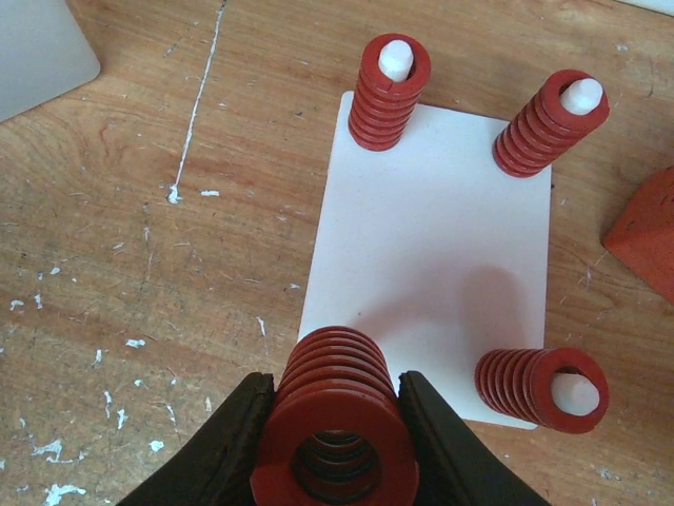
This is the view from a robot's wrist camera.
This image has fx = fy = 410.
Query: Given the large spring at <337, 412> and point <66, 300>, return the one closer to the camera.
Result: large spring at <337, 412>
Query: What distance is the red block at <645, 237> from the camera at (mm)? Digits only.
Result: 202
Query: What's the depth of point <483, 174> in this frame (mm)? Digits only.
Result: 219
Query: Please identify which of point <571, 180> and point <442, 386> is nearest the camera.
Result: point <442, 386>
Query: How far is the red block at <645, 237> to point <544, 232> (mm)? Digits only.
Result: 46
Query: Camera-wise, point <544, 232> or point <225, 433>, which is closer?
Result: point <225, 433>
Query: The plate at <432, 221> to the large spring at <337, 412>, how far (mm)? Digits only.
Result: 151
Query: The plate at <432, 221> — depth (mm)? Digits only.
Result: 211
